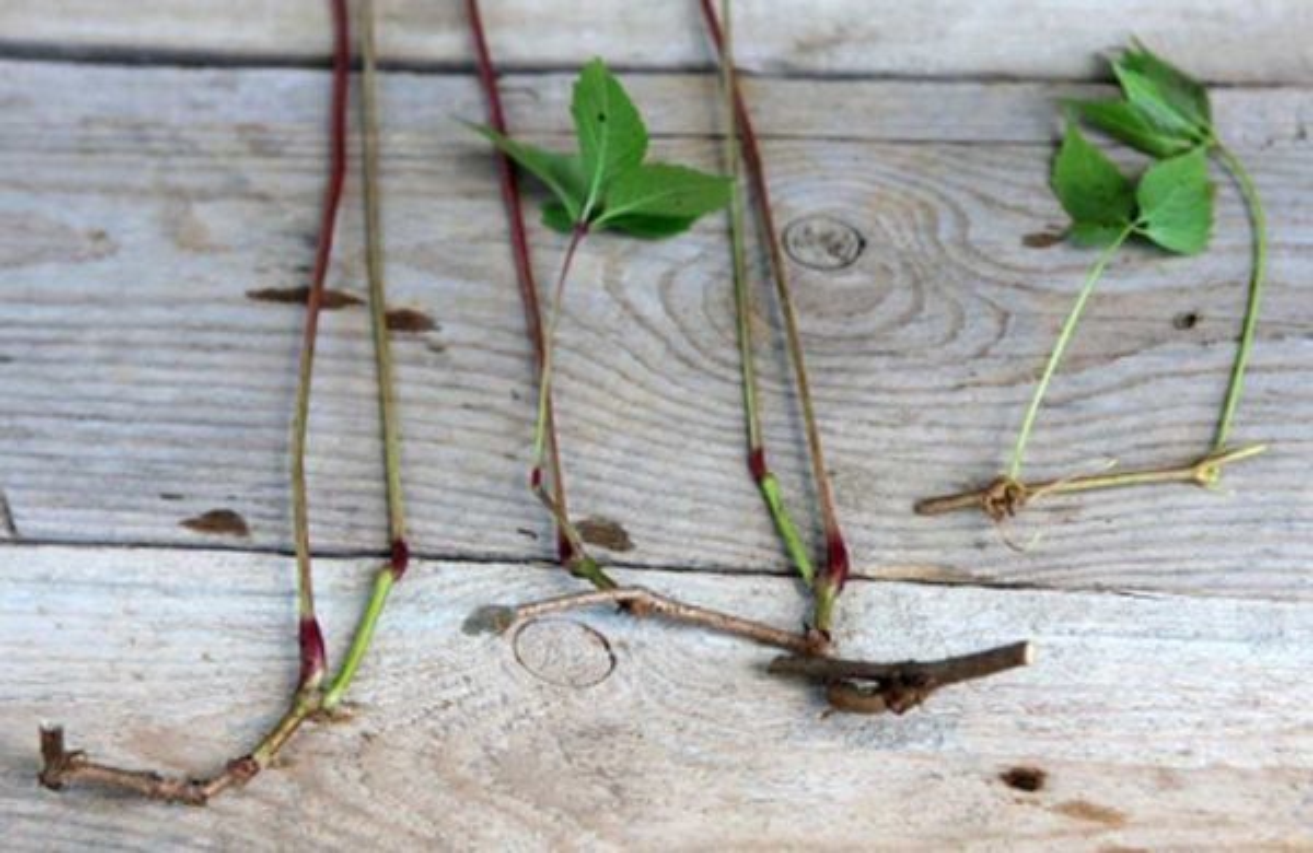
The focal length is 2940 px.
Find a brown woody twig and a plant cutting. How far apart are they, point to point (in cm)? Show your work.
Brown woody twig: pixel (655, 609), depth ≈ 77.5 cm
Plant cutting: pixel (581, 215), depth ≈ 82.4 cm
Offset in the image plane ≈ 10.9 cm
Depth offset = 82.4 - 77.5 = 4.9 cm
Distance = √(offset in the image plane² + depth offset²) = √(10.9² + 4.9²) = 12.0 cm
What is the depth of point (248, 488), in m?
0.80
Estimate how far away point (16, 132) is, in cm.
86.7
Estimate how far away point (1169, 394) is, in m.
0.81
